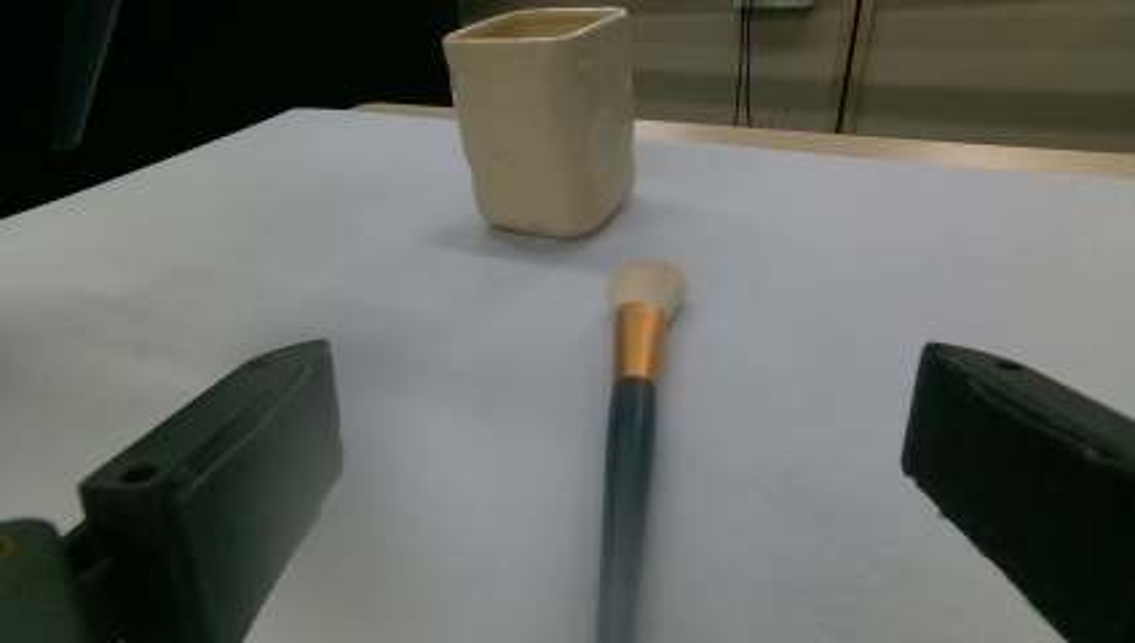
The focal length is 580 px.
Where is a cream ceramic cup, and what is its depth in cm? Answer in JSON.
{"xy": [542, 60], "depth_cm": 27.2}
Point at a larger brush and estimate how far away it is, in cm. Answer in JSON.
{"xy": [649, 285], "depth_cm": 25.5}
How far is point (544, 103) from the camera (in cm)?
28.4
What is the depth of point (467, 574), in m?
0.174
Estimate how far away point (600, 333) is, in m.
0.262
